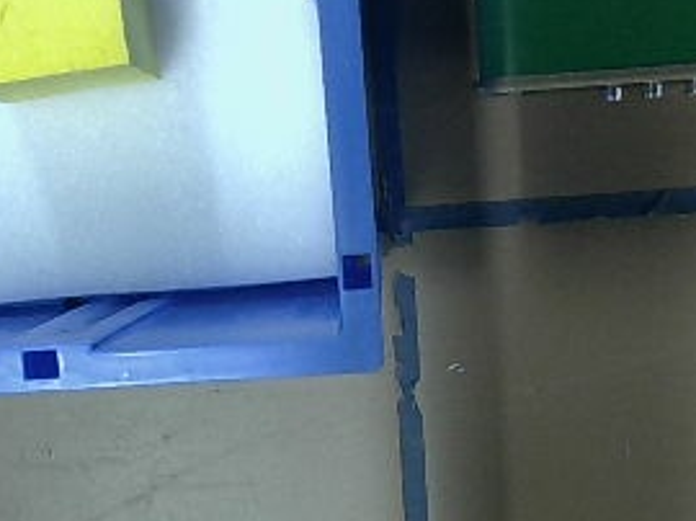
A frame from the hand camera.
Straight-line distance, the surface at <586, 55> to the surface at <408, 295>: five inches.
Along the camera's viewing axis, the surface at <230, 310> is seventeen inches out.
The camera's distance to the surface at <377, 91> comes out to nineteen inches.
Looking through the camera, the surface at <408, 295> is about nineteen inches away.
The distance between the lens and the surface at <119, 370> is fourteen inches.
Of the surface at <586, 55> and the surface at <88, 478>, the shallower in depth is the surface at <586, 55>.
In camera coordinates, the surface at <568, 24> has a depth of sixteen inches.
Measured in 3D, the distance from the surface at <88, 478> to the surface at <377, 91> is eight inches.
